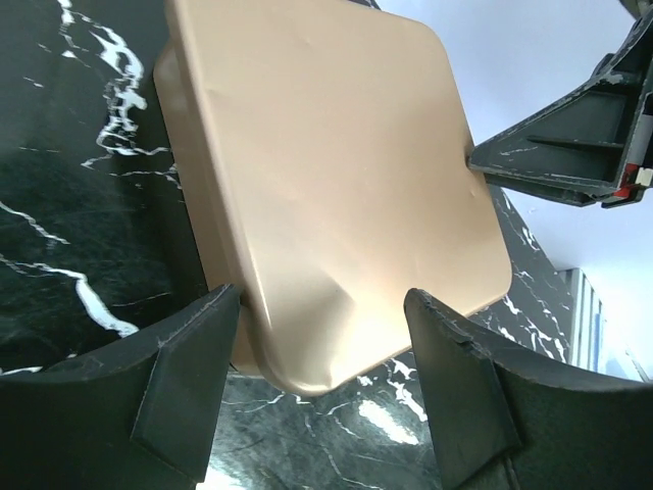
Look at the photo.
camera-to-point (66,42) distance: 18cm
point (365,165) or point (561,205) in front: point (365,165)
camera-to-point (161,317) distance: 18cm
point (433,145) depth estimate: 23cm
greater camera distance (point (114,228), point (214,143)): point (114,228)
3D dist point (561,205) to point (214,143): 48cm
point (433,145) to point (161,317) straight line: 17cm
